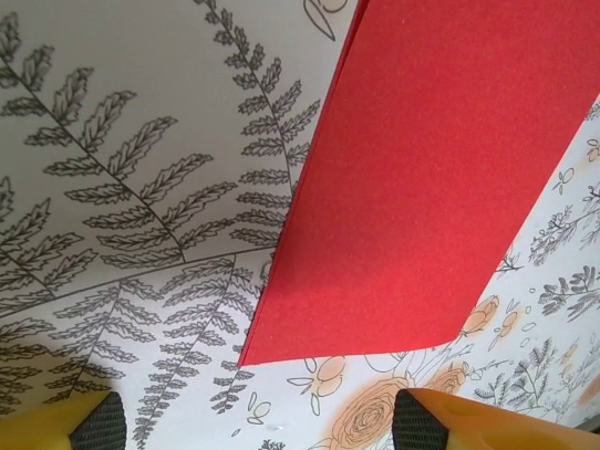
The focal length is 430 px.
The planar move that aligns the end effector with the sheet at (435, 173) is 46 mm to the right and 42 mm up.
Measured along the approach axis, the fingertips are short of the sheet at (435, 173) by 39 mm.
